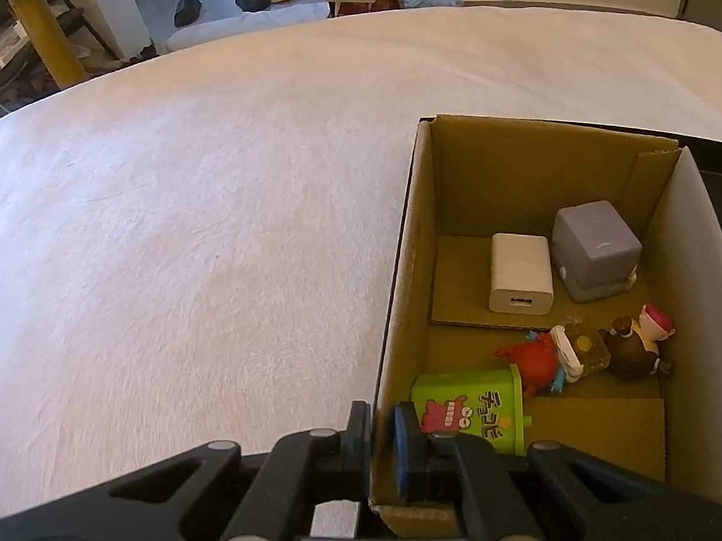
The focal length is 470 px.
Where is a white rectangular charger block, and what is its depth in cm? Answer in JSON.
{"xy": [520, 260], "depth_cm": 27.0}
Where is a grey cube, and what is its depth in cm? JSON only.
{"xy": [593, 246], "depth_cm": 24.2}
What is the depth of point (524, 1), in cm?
126.9
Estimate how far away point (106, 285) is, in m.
0.346
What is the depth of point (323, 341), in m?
0.293
